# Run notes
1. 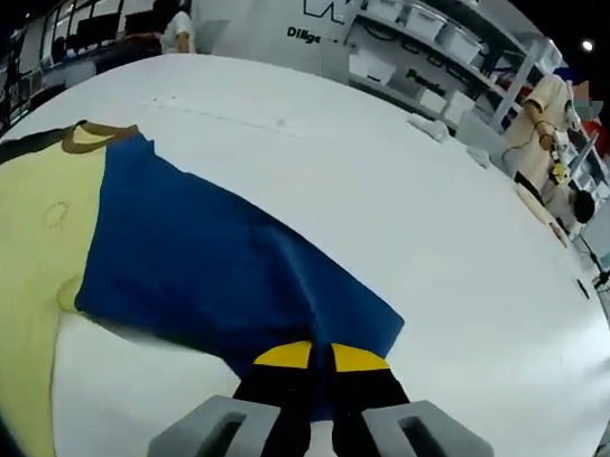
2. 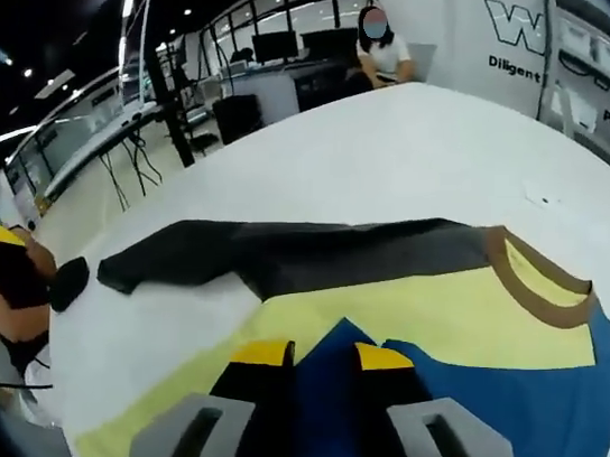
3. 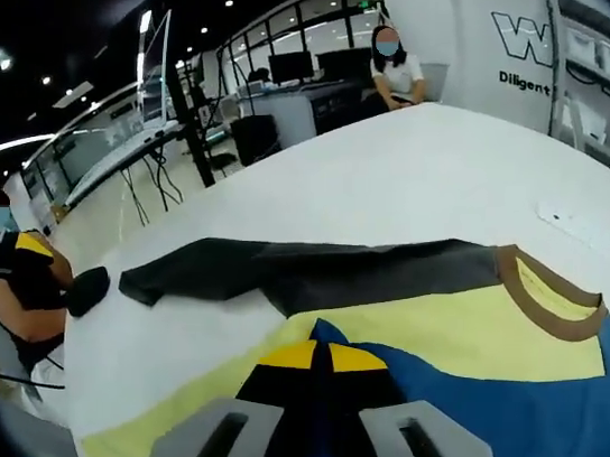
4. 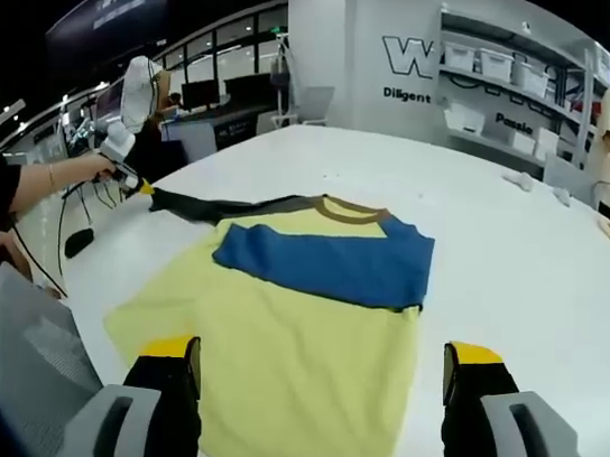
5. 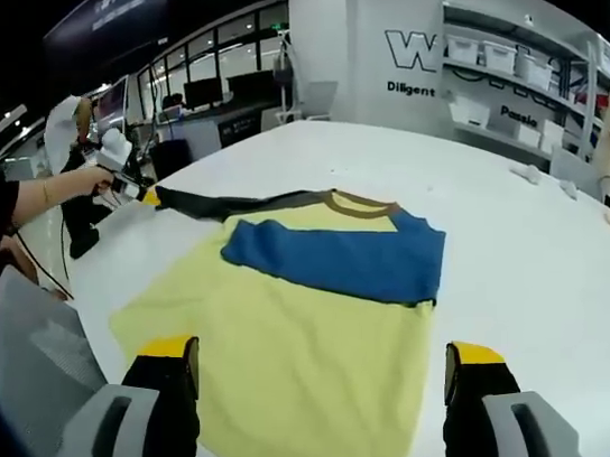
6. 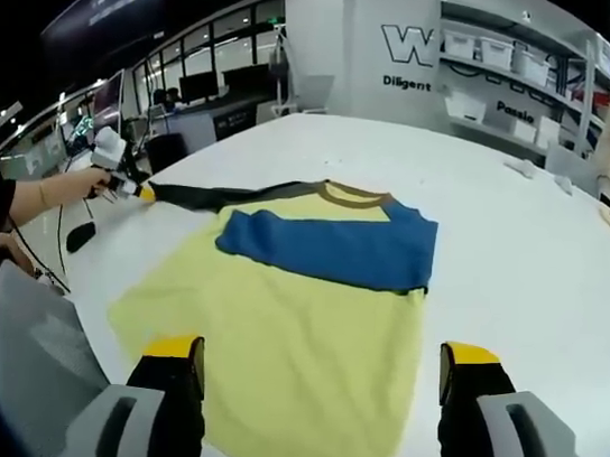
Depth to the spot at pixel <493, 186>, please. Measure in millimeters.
458 millimetres
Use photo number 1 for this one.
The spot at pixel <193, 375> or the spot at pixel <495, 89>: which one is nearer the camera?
The spot at pixel <193, 375>
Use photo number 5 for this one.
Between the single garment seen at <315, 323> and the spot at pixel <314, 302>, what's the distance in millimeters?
26 millimetres
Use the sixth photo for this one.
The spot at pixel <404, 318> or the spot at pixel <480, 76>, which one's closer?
The spot at pixel <404, 318>
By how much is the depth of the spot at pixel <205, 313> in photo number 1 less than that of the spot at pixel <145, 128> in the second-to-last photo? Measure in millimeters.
3846 millimetres
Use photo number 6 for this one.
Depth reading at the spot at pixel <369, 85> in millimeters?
2227 millimetres
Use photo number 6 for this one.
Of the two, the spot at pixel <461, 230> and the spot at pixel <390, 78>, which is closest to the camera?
The spot at pixel <461, 230>
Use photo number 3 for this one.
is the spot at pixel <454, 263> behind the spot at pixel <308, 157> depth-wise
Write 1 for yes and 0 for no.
0
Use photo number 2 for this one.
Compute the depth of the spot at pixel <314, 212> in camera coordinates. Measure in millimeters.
223 millimetres
